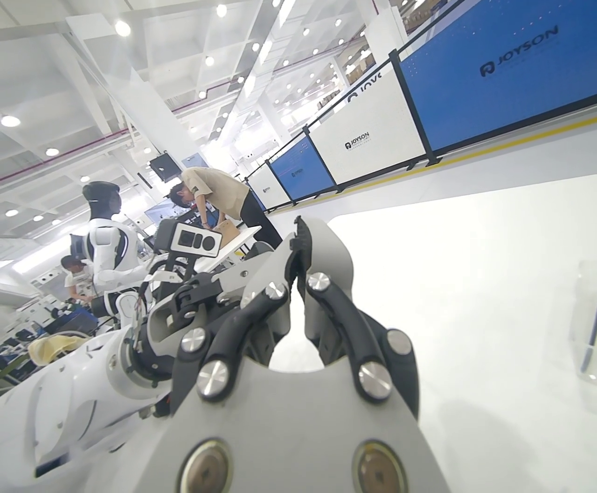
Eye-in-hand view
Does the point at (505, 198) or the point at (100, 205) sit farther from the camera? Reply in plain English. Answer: The point at (100, 205), I'd say.
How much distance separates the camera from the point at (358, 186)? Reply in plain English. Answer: The depth is 2.89 m.
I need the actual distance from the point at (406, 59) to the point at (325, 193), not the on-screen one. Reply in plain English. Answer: Somewhere around 2.00 m.
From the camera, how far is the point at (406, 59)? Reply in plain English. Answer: I'd estimate 1.83 m.
